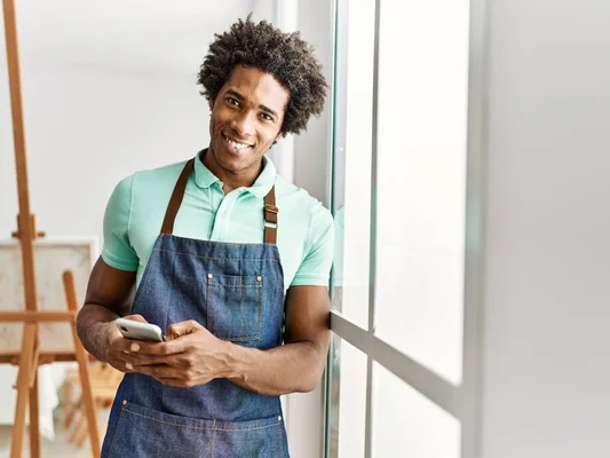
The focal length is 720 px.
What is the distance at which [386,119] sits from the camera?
1236 millimetres

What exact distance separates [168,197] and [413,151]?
0.53 metres

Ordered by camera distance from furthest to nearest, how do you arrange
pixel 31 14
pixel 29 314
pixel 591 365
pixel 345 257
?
pixel 31 14 > pixel 29 314 > pixel 345 257 > pixel 591 365

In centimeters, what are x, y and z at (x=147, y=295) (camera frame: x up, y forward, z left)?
(-12, 134, 29)

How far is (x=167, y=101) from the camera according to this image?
5244 mm

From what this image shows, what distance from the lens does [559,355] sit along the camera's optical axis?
0.51m

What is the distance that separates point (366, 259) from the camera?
4.37 feet

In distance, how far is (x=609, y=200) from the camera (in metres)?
0.46

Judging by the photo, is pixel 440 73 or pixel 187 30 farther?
pixel 187 30

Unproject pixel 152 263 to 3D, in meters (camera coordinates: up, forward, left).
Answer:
(-0.06, 1.33, 0.28)

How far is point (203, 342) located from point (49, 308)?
189 centimetres

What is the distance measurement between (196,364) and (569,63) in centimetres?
83

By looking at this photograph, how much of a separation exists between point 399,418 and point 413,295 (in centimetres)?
19

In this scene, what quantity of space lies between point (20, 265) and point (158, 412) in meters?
1.74

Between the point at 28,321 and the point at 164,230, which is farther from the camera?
the point at 28,321

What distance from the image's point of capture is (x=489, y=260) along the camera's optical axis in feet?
2.12

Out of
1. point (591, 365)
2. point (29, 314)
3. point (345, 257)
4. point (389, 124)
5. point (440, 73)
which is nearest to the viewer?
point (591, 365)

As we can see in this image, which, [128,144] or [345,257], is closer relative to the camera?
[345,257]

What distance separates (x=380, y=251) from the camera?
1235 millimetres

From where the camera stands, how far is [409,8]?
3.66 feet

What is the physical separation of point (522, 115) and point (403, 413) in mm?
615

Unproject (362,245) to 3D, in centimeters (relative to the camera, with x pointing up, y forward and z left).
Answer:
(-3, 138, -11)

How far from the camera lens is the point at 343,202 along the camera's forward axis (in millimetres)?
1564
